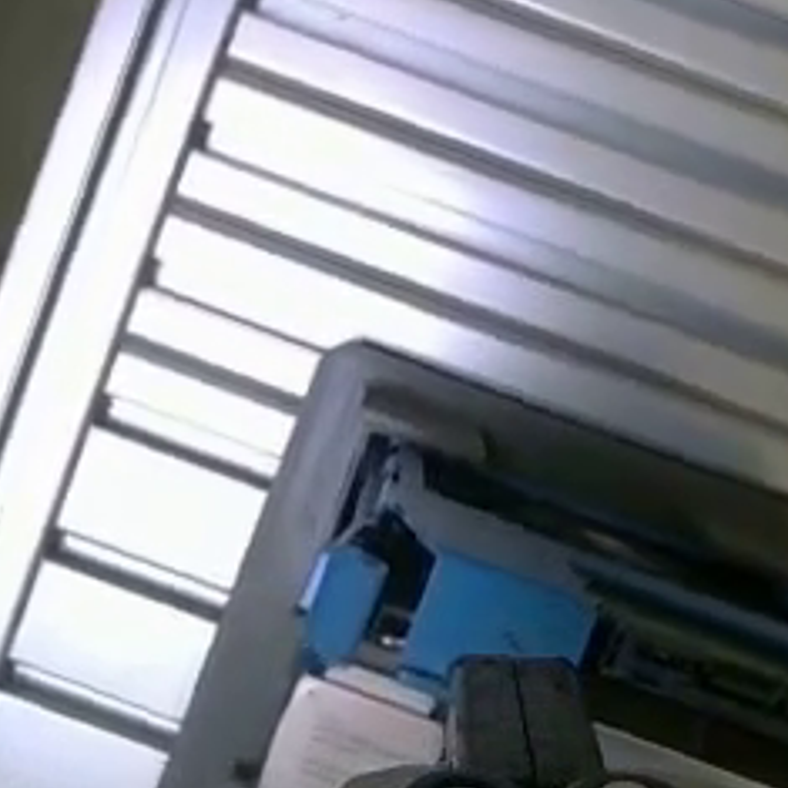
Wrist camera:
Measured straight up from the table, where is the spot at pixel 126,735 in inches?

0.0 in.

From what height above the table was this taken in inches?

14.1 in.

